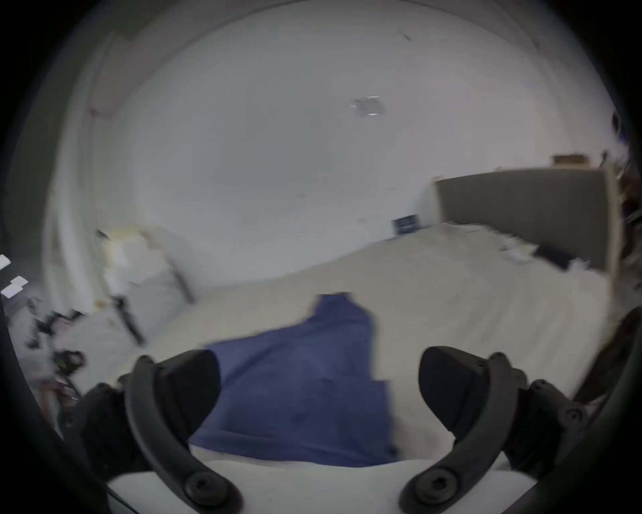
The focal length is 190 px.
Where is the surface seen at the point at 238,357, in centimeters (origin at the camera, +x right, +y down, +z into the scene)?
(-24.9, 30.3, 49.2)

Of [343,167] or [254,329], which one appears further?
[343,167]

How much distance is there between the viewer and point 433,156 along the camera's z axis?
1165 millimetres

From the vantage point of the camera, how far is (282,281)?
1128 mm

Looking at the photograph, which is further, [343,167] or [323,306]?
[343,167]

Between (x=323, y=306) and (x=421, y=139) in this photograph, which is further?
(x=421, y=139)

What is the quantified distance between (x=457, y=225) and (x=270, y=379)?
3.868 feet

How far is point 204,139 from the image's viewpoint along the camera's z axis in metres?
1.11

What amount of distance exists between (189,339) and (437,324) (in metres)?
0.95

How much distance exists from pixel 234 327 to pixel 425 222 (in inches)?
55.12

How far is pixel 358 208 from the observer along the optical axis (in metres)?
1.27

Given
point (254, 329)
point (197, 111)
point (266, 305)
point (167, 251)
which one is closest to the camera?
point (254, 329)

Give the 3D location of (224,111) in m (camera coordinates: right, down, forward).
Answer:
(-0.746, -1.128, 1.059)

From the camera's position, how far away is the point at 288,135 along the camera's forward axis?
3.751 feet

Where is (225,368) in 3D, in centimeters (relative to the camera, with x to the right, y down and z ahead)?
(-27.9, 32.5, 44.9)

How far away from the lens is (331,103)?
3.553ft

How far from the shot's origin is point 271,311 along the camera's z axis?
767mm

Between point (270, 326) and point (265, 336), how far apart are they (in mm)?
65

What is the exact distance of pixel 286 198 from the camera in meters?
1.25

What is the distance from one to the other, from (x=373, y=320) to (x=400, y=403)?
27.7 cm

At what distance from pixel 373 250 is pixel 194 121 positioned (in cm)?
171.8

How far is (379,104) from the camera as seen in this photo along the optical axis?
1079 mm

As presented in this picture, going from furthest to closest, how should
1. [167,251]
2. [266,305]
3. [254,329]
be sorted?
1. [167,251]
2. [266,305]
3. [254,329]
